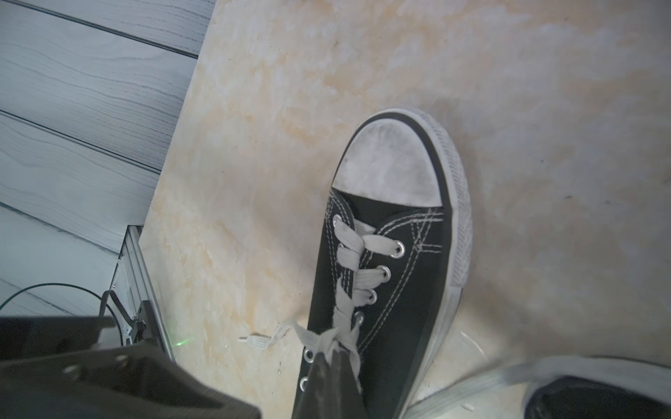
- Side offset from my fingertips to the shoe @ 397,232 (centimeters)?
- Taken left-right from the claw, the shoe @ 397,232 is located 3.3cm right.
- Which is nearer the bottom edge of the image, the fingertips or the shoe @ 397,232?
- The fingertips are nearer the bottom of the image than the shoe @ 397,232.
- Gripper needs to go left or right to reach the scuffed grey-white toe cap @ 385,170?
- To reach the scuffed grey-white toe cap @ 385,170, the hand has to go right.
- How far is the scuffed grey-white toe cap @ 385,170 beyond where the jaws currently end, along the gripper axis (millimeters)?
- To be level with the scuffed grey-white toe cap @ 385,170, the gripper must still advance 61mm.
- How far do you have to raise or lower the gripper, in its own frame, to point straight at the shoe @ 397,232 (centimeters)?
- The gripper's vertical error to the shoe @ 397,232, expressed in its own frame, is 3.0cm up.
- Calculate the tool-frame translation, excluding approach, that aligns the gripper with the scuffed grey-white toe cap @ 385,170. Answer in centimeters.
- The in-plane displacement from the gripper axis to the scuffed grey-white toe cap @ 385,170 amounts to 2.8cm right and 5.4cm up.
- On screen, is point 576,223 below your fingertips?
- No.
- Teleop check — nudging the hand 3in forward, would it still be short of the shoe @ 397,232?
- no
